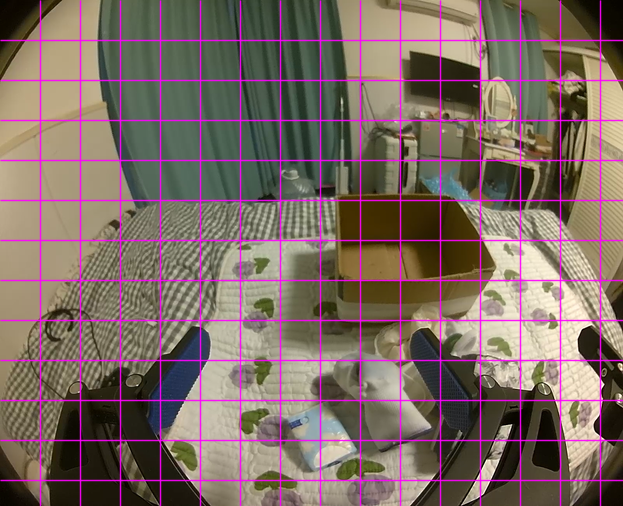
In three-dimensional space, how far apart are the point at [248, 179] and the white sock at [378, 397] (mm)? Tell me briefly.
Around 2123mm, point to point.
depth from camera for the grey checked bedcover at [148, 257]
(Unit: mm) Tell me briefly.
Depth: 535mm.
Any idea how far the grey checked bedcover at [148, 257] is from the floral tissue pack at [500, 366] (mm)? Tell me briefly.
Straight line: 733mm.
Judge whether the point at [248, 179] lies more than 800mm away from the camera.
yes
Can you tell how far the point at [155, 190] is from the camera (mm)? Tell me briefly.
Around 934mm.
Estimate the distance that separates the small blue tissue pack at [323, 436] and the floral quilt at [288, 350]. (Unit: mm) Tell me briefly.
~142mm
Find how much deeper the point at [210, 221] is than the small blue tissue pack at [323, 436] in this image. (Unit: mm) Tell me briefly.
Approximately 415mm.
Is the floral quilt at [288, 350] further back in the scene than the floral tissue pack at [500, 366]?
yes
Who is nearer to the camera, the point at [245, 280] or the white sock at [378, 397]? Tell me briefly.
The white sock at [378, 397] is in front.
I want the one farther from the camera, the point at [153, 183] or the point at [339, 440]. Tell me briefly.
It's the point at [153, 183].
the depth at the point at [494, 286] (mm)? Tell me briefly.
Its depth is about 357mm.
